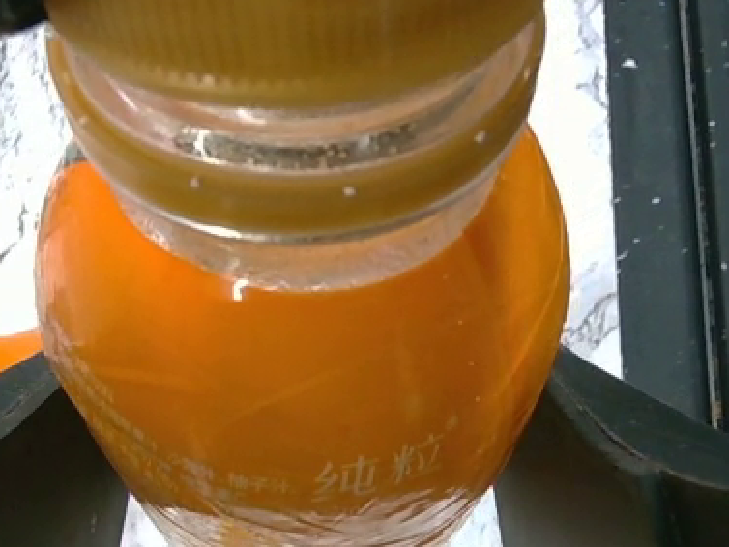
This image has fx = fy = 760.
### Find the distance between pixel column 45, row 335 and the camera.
Estimated at 3.2 inches.

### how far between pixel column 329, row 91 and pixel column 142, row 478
Straight line: 2.2 inches.

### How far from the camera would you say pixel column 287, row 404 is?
About 2.7 inches.

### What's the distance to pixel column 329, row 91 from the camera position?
1.8 inches or so.

